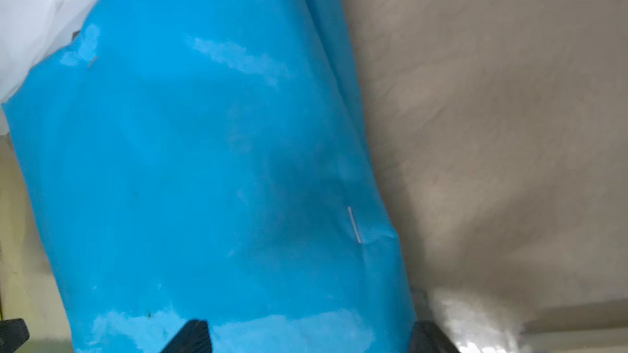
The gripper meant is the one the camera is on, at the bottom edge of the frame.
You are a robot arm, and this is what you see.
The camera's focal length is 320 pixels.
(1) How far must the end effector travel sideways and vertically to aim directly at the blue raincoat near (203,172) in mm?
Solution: left: 42 / up: 27
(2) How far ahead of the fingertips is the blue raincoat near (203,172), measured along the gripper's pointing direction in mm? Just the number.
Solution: 47
